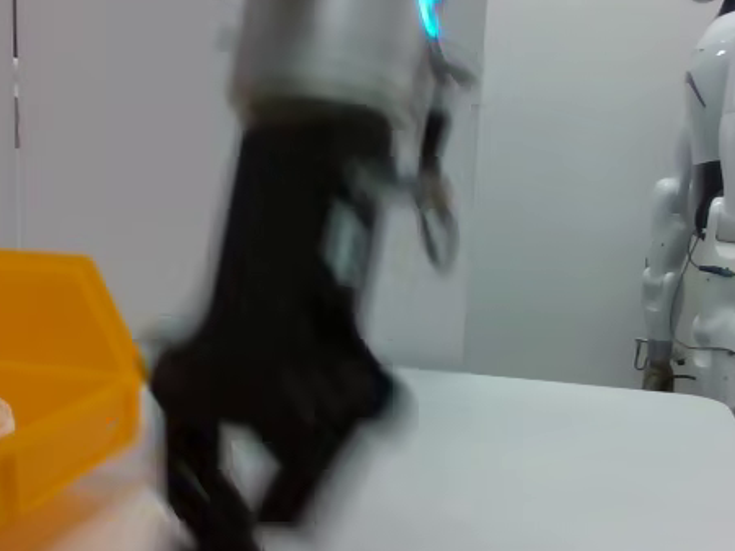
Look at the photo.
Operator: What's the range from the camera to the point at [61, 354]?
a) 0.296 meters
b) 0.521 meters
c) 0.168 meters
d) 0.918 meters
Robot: b)
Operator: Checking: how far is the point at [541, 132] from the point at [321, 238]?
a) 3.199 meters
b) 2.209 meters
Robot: b)
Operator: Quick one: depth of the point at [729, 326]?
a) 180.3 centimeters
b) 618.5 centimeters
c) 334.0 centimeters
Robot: a)
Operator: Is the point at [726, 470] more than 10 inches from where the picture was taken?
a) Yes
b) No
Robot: a)
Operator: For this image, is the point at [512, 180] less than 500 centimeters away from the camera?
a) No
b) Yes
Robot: b)
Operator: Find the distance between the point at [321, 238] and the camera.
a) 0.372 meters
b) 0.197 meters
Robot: a)
